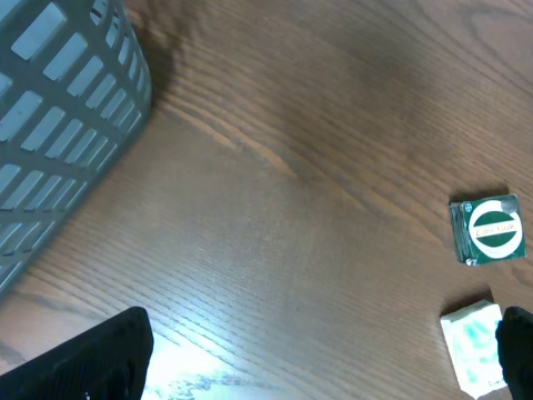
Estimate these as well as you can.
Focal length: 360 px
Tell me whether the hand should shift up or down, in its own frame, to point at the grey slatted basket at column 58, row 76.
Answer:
up
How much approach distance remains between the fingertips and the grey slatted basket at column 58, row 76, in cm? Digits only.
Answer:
11.1
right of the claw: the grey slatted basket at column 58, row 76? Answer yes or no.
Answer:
no
